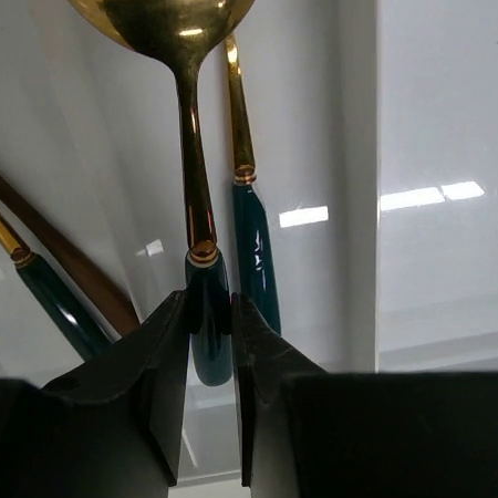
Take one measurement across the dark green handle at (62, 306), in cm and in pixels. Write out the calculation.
True size ≈ 1.2 cm
Edge pixels: (50, 317), (74, 296)
Apparent size = √((74 - 50)² + (317 - 296)²) = 32 px
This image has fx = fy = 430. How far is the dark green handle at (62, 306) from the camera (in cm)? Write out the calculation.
Depth = focal length × true size / apparent size = 430 × 1.2 / 32 = 16.1 cm
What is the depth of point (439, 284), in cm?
18.4
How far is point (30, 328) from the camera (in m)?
0.183
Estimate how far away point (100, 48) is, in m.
0.128
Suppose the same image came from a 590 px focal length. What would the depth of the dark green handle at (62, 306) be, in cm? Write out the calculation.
Depth = focal length × true size / apparent size = 590 × 1.2 / 32 = 22.1 cm
